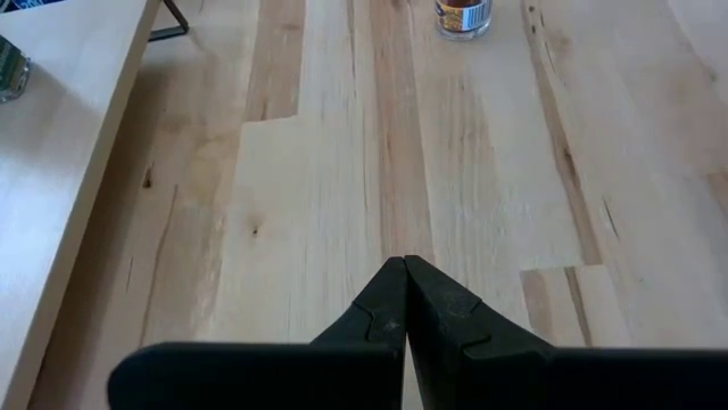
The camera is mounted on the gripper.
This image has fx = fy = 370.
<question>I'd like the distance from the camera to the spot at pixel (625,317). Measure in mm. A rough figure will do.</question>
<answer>179</answer>
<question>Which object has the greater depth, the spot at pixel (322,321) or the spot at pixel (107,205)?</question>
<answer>spot at pixel (107,205)</answer>
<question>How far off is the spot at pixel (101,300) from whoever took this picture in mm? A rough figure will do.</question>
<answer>235</answer>
